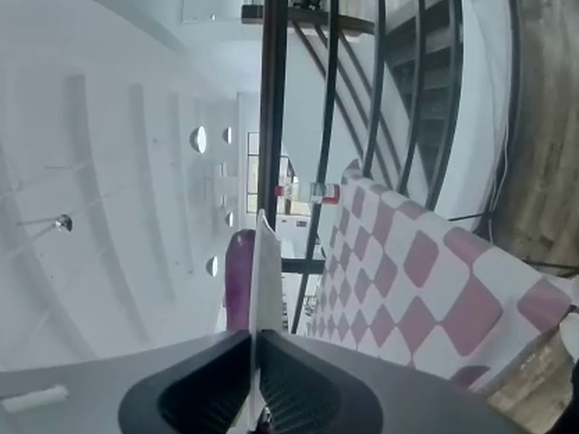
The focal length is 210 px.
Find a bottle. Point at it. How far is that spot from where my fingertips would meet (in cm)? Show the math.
Where the fingertips would meet: pixel (248, 332), depth ≈ 10.7 cm
Bottle: pixel (301, 192), depth ≈ 63.7 cm
Ahead = object depth − fingertip depth = 63.7 − 10.7 = 53.0 cm
Right of the fingertips ≈ 13.0 cm
Down from the fingertips ≈ -17.8 cm
Total distance = √(ahead² + right² + down²) = √(53.0² + 13.0² + (-17.8)²) = 57.4 cm
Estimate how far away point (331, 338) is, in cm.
72.5
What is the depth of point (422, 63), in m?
0.579
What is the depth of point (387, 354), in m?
0.372
